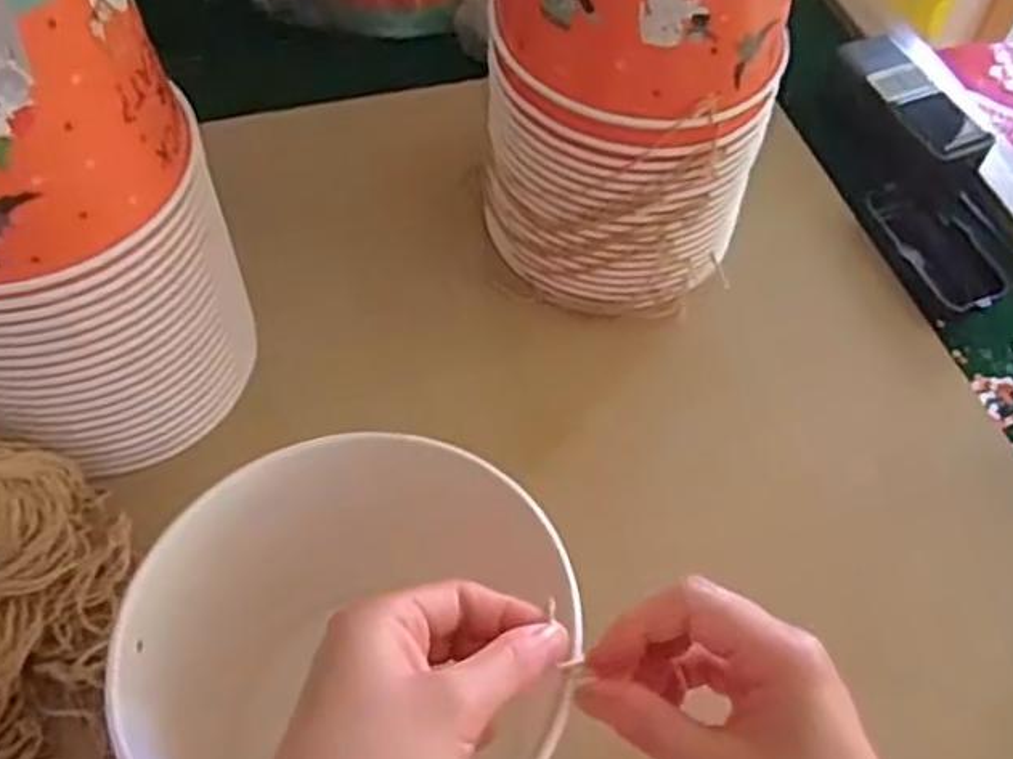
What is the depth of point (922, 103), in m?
0.675
